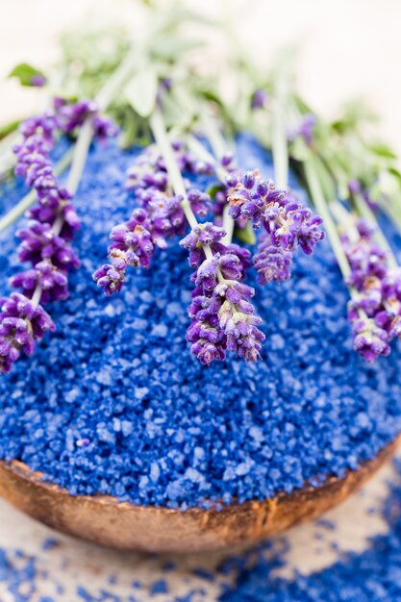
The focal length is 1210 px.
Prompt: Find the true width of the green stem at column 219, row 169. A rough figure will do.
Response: Approximately 3 mm

